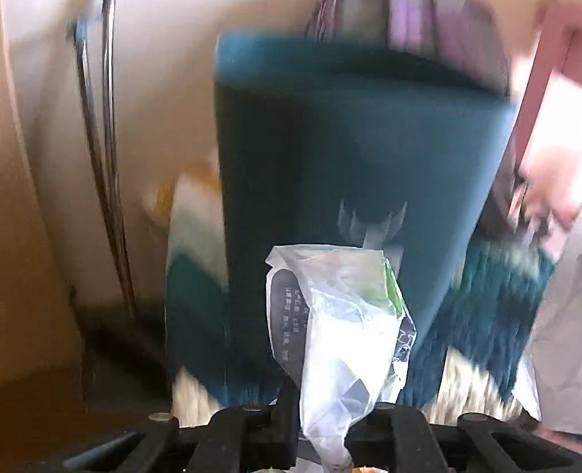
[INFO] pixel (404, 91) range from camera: 22.9cm.
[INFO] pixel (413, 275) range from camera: 32.7cm.
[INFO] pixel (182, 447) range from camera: 8.3cm.
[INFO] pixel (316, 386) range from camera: 8.6cm.
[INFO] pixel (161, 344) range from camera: 79.3cm.
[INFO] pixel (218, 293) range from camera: 50.1cm.
